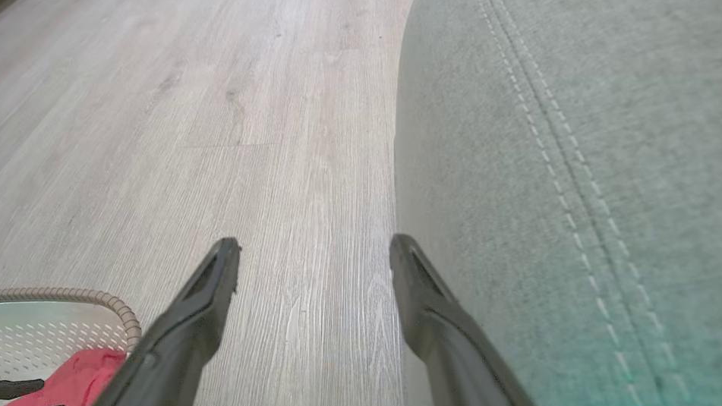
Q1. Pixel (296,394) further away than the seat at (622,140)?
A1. yes

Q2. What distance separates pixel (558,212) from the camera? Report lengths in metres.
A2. 0.118 m

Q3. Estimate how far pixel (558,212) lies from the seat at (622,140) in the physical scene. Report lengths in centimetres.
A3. 2.9 cm

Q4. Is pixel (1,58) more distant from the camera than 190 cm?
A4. no

